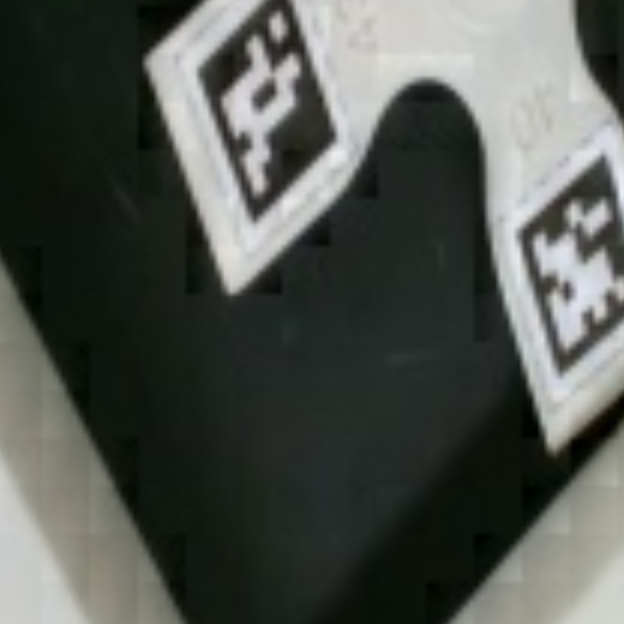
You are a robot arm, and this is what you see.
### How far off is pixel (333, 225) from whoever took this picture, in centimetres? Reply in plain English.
The camera is separated from pixel (333, 225) by 20.4 cm.

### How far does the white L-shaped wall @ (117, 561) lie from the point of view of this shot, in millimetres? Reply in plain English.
Looking through the camera, the white L-shaped wall @ (117, 561) is about 207 mm away.

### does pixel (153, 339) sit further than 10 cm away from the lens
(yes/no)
Yes.

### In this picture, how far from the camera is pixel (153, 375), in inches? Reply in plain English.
The range from the camera to pixel (153, 375) is 8.4 in.

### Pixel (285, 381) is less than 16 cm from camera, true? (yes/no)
No.

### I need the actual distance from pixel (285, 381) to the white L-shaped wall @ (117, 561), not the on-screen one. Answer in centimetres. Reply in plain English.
A straight line from pixel (285, 381) to the white L-shaped wall @ (117, 561) would be 4.1 cm long.

